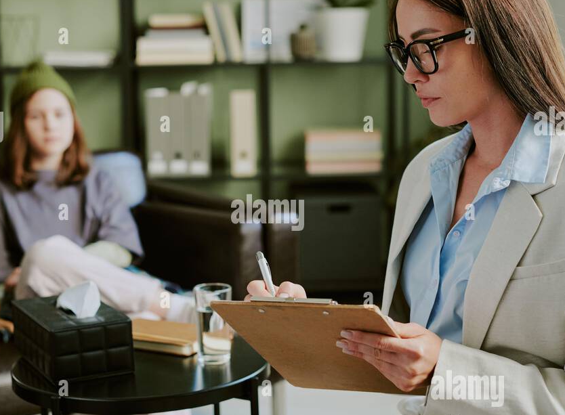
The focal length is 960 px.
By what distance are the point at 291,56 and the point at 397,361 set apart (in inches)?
120

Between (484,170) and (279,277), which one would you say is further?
(279,277)

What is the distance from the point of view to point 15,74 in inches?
172

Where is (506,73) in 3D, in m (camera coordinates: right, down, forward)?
(0.30, -0.18, 1.32)

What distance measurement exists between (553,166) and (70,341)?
97cm

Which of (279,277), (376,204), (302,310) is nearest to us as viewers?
(302,310)

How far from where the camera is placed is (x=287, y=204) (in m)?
4.27

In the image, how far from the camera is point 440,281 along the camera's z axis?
1.44 m

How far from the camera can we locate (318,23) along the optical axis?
13.7 feet

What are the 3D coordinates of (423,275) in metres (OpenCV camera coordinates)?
(0.22, 0.11, 1.49)

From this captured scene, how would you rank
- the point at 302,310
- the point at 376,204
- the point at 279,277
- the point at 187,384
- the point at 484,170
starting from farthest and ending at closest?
the point at 376,204, the point at 279,277, the point at 187,384, the point at 484,170, the point at 302,310

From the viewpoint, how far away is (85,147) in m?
2.97

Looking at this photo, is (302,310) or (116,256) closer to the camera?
(302,310)

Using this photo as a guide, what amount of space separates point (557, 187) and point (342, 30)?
292cm

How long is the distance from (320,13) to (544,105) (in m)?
2.88

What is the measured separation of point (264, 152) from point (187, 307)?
1.74 m

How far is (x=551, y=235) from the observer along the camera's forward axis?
1267 millimetres

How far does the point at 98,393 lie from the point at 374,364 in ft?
2.24

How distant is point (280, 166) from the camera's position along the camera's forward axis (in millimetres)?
4468

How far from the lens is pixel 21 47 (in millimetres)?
4384

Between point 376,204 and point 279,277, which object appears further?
point 376,204

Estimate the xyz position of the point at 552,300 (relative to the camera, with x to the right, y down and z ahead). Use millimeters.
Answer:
(350, 120, 1246)

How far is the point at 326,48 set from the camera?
4138mm
